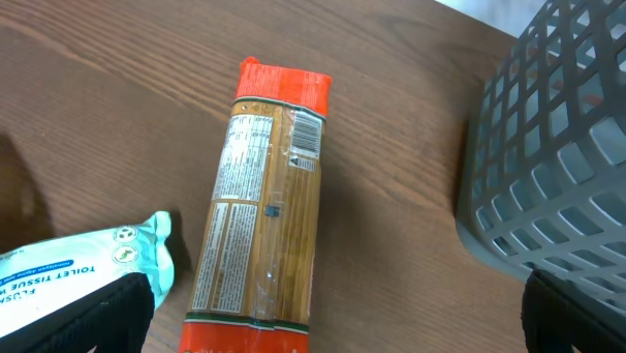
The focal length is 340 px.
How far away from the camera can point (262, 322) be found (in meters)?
0.209

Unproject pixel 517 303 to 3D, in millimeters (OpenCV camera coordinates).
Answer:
(183, 114, 300)

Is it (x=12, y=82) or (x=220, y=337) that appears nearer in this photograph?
(x=220, y=337)

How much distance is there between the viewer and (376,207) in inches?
12.30

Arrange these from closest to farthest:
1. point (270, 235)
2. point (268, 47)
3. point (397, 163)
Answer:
point (270, 235) < point (397, 163) < point (268, 47)

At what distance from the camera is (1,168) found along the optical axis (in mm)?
253

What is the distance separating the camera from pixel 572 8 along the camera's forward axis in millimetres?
252

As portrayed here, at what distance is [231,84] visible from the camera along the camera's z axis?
0.340 m

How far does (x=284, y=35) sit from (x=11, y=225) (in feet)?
1.023

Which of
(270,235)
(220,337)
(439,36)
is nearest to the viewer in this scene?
(220,337)

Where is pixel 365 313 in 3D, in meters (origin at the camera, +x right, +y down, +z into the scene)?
(0.041, 0.108, 0.266)

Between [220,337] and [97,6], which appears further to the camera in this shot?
[97,6]

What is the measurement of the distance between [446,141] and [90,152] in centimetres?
34.8

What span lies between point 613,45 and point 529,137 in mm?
69

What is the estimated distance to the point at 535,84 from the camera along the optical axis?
262 millimetres

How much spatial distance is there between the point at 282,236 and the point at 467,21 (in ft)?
1.478

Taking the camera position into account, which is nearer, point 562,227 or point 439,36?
point 562,227

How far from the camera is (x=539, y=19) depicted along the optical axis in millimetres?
301

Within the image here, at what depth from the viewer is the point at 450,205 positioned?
0.334 m

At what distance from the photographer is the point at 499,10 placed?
485 millimetres

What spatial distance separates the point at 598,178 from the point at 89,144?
0.355 m

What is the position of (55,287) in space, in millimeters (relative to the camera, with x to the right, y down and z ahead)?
(-145, 62, 186)

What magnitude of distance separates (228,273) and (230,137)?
0.114 m
